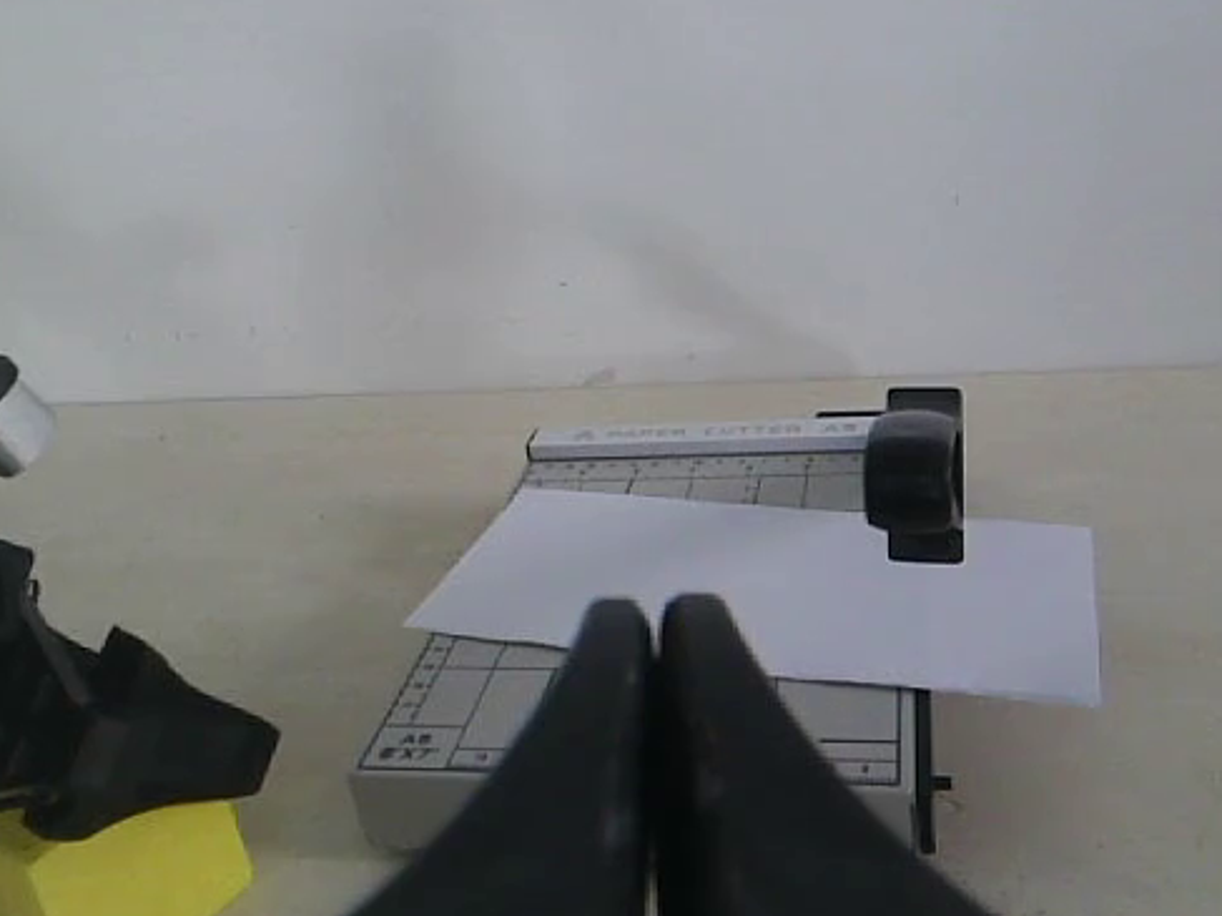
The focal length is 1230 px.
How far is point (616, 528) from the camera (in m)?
0.51
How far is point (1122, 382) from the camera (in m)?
0.66
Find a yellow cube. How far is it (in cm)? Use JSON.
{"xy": [94, 909], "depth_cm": 36.6}
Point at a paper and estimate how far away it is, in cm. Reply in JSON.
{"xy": [1002, 621], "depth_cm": 42.0}
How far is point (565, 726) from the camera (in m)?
0.09
